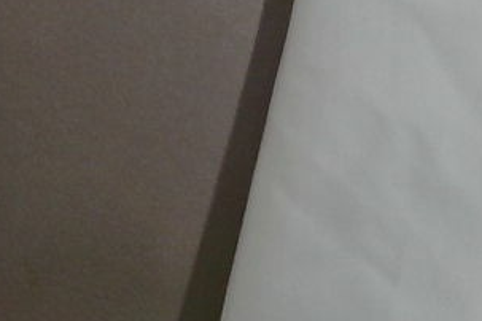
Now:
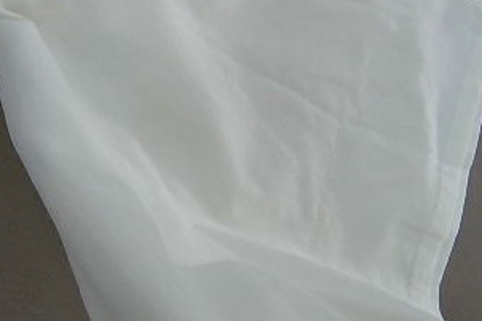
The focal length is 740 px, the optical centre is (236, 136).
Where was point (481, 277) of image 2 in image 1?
out of view
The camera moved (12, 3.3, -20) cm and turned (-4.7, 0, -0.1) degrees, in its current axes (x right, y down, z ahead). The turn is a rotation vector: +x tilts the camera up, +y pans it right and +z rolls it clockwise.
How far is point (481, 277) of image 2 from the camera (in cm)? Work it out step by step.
In image 1: out of view, so can't triangulate
Estimated depth ≈ 51.9 cm
